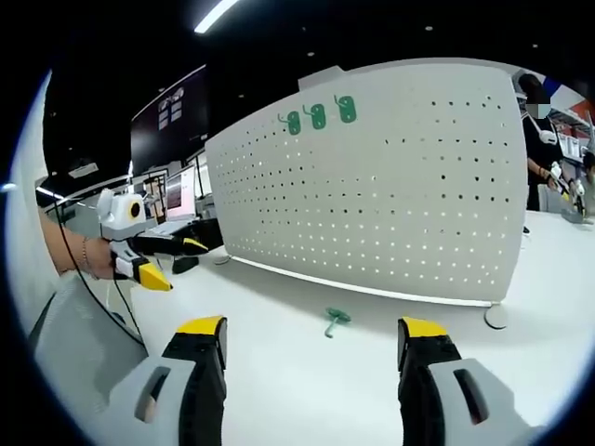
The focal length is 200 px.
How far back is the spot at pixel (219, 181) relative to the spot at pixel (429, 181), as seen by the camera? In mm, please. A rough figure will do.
270 mm
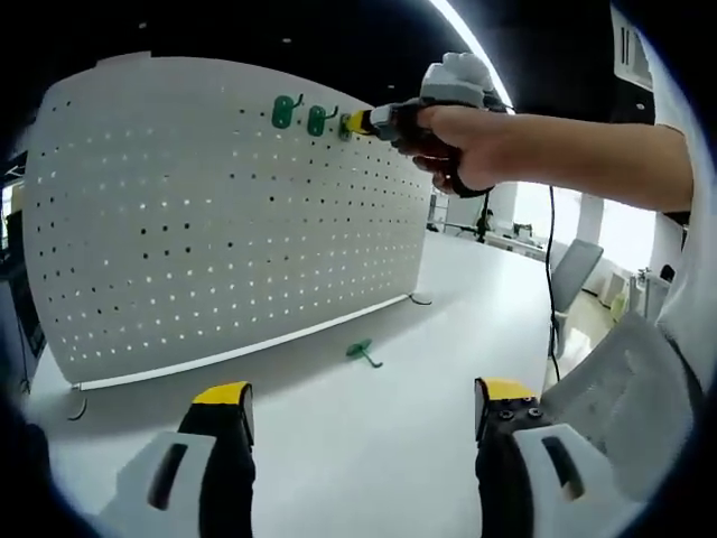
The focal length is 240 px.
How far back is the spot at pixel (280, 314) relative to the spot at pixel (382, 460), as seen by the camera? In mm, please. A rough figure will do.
150 mm
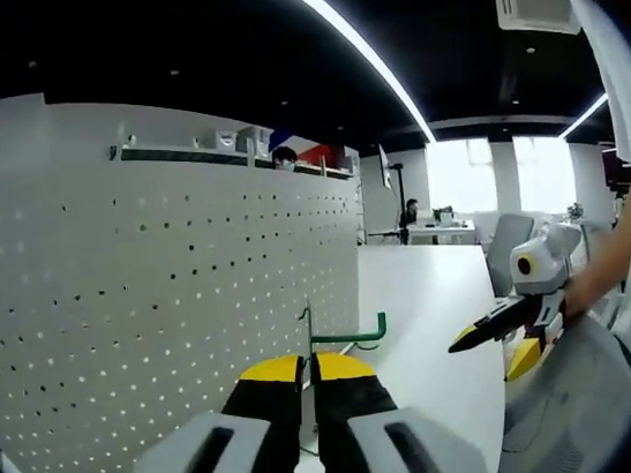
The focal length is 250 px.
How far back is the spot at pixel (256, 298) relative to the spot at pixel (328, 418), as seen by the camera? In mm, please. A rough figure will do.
246 mm
